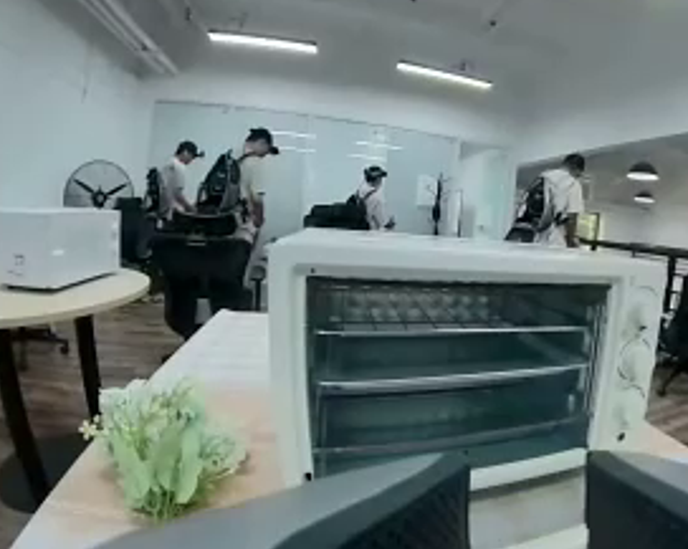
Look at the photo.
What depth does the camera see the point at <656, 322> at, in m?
About 0.34 m from the camera.
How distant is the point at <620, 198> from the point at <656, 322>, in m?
Somewhere around 5.77 m.
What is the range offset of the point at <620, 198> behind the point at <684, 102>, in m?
It's 2.25 m deeper.
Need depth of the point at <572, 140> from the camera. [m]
Approximately 4.11 m.
